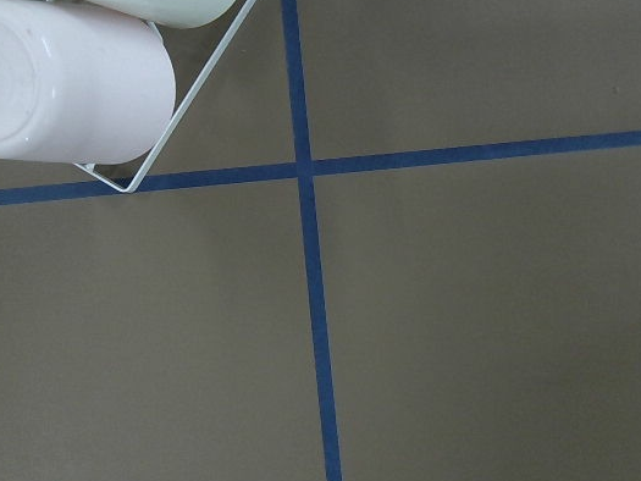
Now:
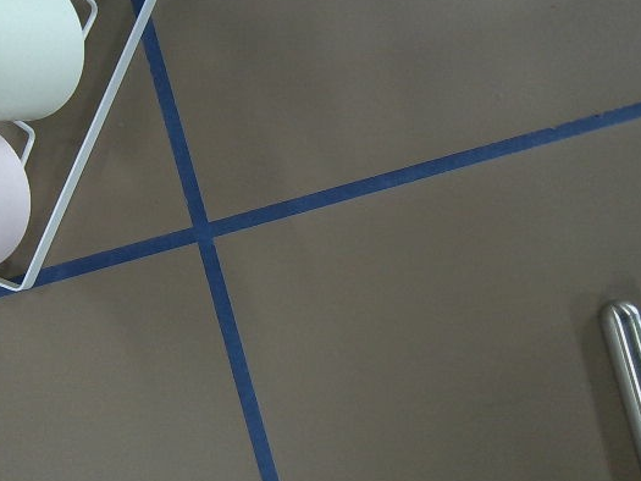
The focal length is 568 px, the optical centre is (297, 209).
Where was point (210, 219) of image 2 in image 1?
[314, 157]
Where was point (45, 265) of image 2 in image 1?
[150, 173]
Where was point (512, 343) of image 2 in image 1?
[580, 329]
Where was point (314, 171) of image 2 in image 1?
[422, 129]
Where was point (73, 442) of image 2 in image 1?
[150, 343]
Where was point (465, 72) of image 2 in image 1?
[588, 59]
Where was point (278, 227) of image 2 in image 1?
[377, 177]
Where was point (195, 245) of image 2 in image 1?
[295, 180]
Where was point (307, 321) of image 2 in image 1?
[388, 272]
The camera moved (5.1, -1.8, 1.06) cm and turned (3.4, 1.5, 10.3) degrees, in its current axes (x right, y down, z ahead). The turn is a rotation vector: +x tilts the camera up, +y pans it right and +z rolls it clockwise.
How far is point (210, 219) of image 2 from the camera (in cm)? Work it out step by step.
In image 1: (314, 157)
Lens distortion: small
Corrected for the turn = (314, 157) rotated by (-3.4, -1.5, -10.3) degrees = (293, 190)
Disparity in x = 293 - 210 = 83 px
Pixels from centre = 293 - 297 = -4 px
Depth = (focal length × move right - pixels from centre × move ahead) / disparity = (568 × 5.1 - (-4) × 1.06) / 83 = (2896.8 - (-4.24)) / 83 = 2901.04 / 83 = 35.0 cm
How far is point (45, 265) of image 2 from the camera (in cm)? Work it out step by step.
In image 1: (150, 173)
Lens distortion: small
Corrected for the turn = (150, 173) rotated by (-3.4, -1.5, -10.3) degrees = (133, 235)
Disparity in x = 133 - 45 = 88 px
Pixels from centre = 133 - 297 = -164 px
Depth = (focal length × move right - pixels from centre × move ahead) / disparity = (568 × 5.1 - (-164) × 1.06) / 88 = (2896.8 - (-173.84)) / 88 = 3070.64 / 88 = 34.9 cm
